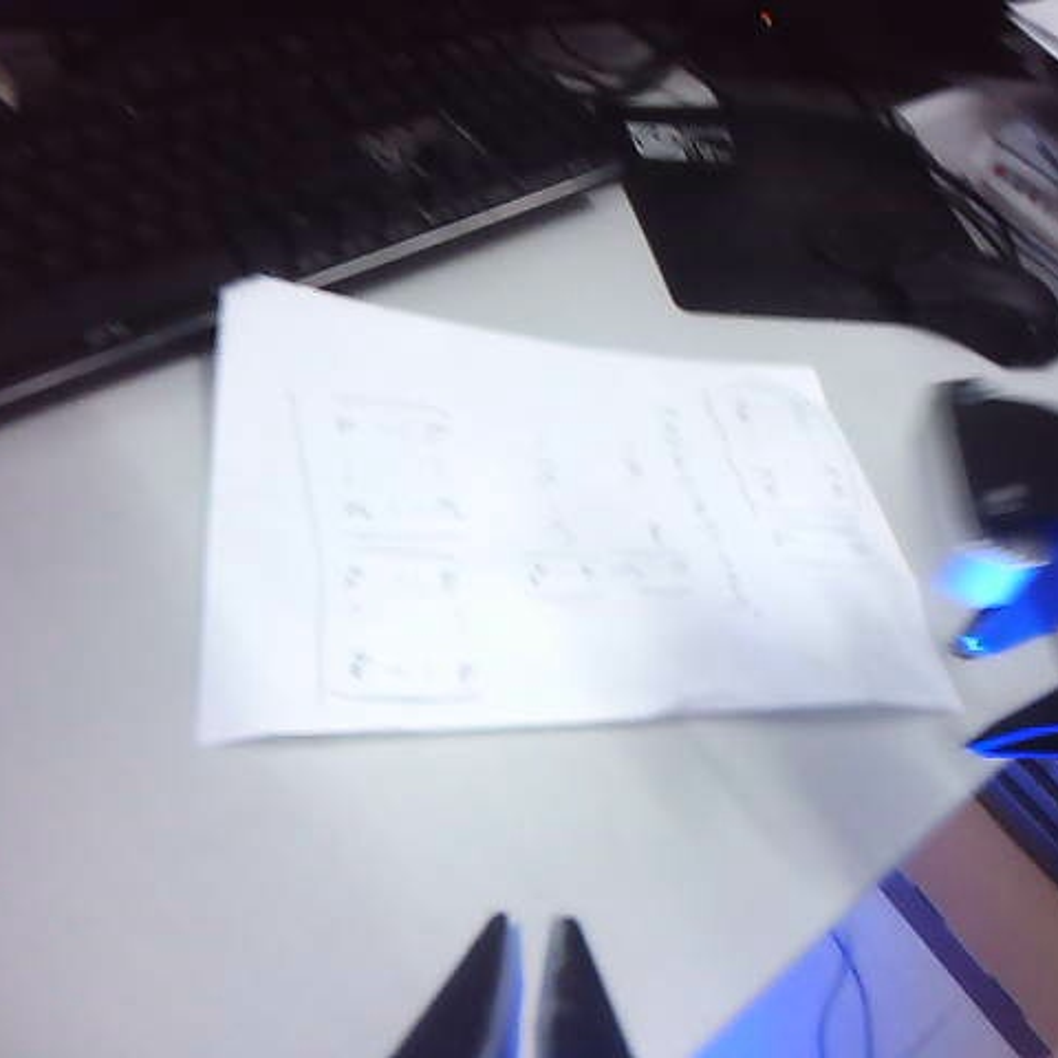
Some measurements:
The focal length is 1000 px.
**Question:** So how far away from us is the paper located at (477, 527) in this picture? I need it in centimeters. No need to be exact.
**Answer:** 41 cm

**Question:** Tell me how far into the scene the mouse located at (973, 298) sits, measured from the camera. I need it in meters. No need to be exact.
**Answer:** 0.58 m

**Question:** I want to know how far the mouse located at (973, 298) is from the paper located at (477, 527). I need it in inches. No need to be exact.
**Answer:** 13 in

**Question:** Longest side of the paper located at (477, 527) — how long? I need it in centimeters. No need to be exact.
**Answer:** 30 cm

